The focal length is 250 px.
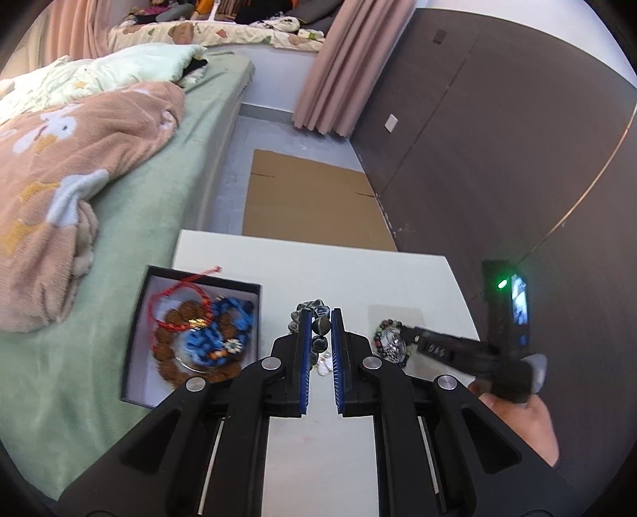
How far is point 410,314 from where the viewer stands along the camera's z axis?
32.2cm

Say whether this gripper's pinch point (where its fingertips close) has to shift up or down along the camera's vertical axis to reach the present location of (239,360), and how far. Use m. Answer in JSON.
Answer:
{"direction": "down", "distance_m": 0.059}

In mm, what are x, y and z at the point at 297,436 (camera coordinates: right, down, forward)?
(-20, 172, 184)

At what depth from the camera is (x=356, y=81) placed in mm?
1277

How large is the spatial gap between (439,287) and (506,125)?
0.69 metres

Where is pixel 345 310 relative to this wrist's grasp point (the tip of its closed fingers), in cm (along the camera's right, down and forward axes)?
(3.3, 3.3, 16.1)

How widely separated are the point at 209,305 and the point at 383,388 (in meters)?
0.18

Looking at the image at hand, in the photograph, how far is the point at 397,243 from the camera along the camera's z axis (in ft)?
3.69

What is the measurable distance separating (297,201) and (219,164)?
41.1 cm

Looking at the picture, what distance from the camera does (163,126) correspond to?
1.201 ft

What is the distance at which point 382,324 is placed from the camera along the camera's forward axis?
0.969 feet

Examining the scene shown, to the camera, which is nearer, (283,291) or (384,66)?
(283,291)

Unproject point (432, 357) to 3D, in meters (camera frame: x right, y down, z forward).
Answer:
(0.100, 0.090, 0.185)

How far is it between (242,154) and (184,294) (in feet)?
3.83

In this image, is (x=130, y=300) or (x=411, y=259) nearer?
(x=130, y=300)

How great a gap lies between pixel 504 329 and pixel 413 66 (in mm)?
1453

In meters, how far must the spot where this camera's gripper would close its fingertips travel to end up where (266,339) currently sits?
0.13

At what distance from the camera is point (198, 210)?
0.44m

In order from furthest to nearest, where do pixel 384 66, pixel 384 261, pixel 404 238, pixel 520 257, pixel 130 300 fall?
1. pixel 384 66
2. pixel 404 238
3. pixel 520 257
4. pixel 384 261
5. pixel 130 300

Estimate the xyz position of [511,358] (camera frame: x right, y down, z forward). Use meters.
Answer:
(0.148, 0.080, 0.132)

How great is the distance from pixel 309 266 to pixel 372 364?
0.24 m

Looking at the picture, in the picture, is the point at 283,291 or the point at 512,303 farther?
the point at 283,291

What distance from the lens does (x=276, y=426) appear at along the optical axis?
185 mm

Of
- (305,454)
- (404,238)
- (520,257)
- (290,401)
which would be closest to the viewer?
(290,401)

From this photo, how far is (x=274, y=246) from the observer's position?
1.026ft

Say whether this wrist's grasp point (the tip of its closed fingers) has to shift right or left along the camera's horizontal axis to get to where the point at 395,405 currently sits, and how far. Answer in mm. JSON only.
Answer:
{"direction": "right", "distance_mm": 22}

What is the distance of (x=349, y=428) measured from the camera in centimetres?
20.3
